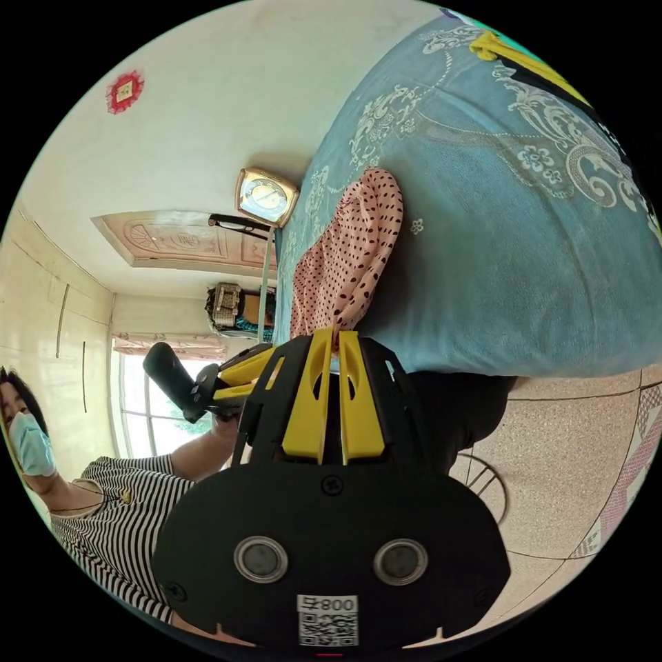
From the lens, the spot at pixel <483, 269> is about 132 mm away.
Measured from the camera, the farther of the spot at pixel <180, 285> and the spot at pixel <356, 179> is the spot at pixel <180, 285>.
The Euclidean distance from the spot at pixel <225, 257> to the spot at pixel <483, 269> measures 2198 mm.
